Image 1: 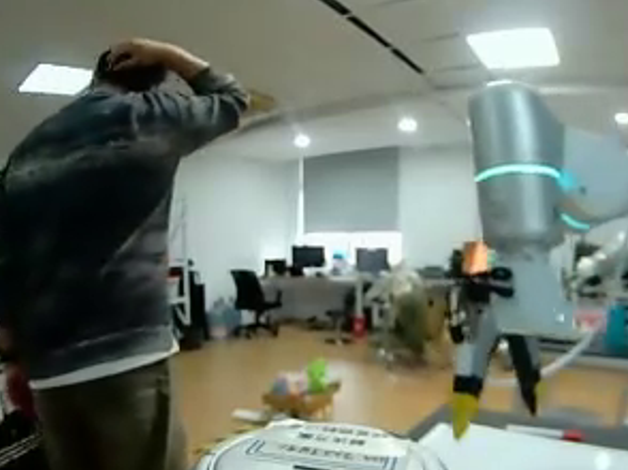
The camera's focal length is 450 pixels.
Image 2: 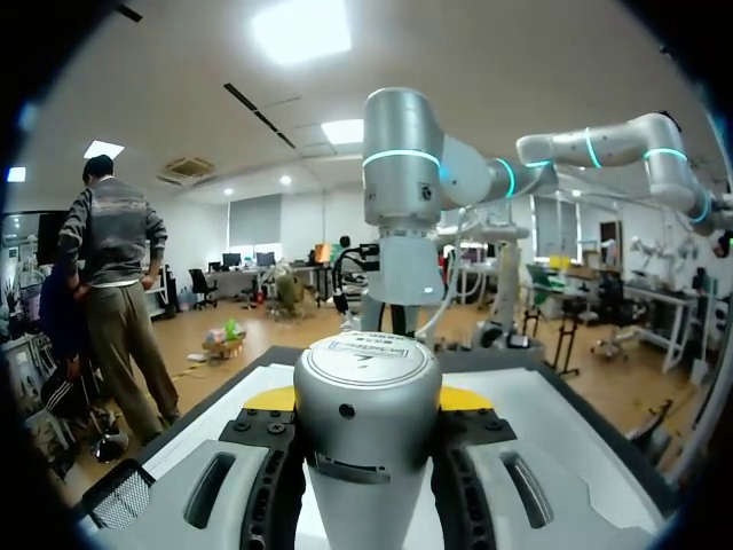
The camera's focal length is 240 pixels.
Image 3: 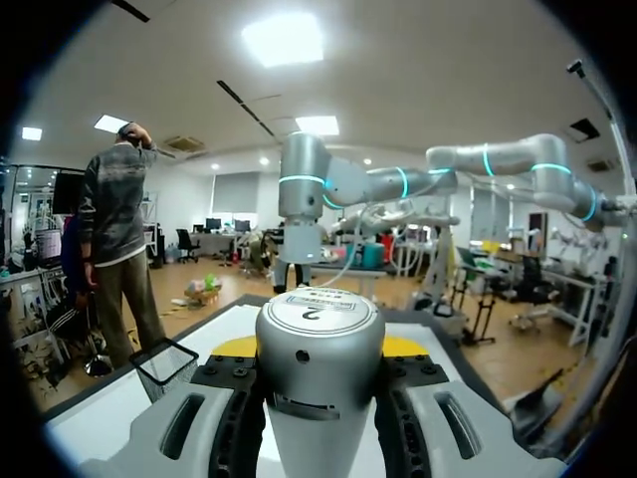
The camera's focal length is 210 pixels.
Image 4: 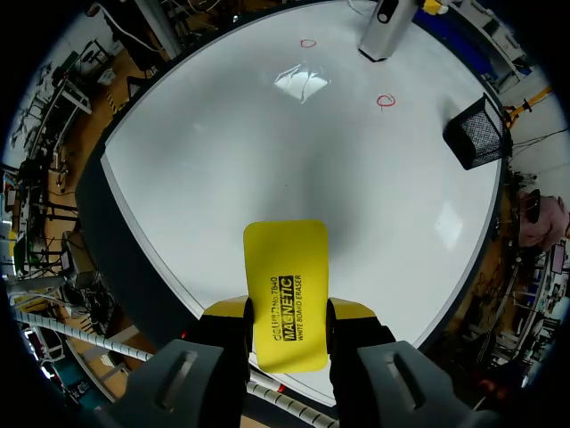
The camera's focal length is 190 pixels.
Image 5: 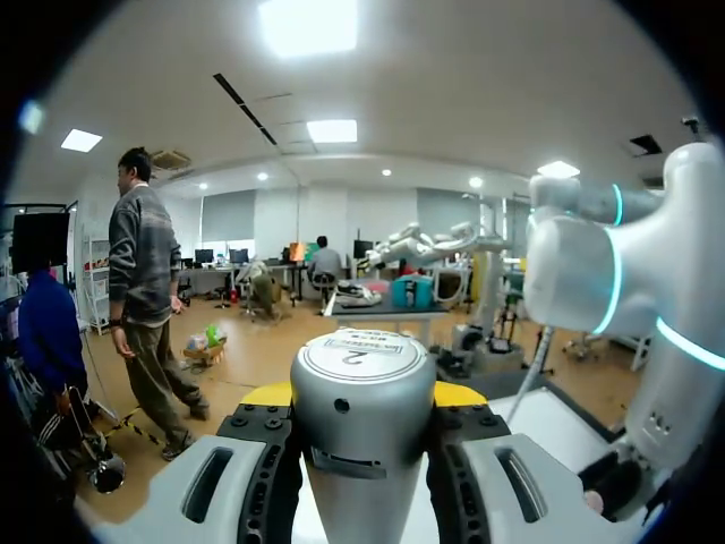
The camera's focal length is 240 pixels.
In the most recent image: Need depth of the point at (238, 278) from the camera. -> The depth is 12.2 ft.
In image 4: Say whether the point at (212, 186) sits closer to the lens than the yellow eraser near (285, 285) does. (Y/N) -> N
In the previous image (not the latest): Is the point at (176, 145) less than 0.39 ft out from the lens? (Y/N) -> N
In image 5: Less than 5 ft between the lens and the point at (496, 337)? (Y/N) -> N
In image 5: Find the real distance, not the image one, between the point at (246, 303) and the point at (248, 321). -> I'd say 2.2 ft.
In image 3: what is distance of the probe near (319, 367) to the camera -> That's 0.2 ft.
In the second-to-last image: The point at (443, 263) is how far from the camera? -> It's roughly 0.6 ft from the lens.
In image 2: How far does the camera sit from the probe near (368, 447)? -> Roughly 0.2 ft.
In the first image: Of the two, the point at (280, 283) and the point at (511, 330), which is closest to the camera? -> The point at (511, 330), I think.
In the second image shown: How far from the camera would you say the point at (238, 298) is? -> Close to 15.7 ft.
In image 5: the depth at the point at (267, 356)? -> Approximately 7.5 ft.
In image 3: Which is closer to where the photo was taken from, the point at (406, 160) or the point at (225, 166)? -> Going with the point at (406, 160).
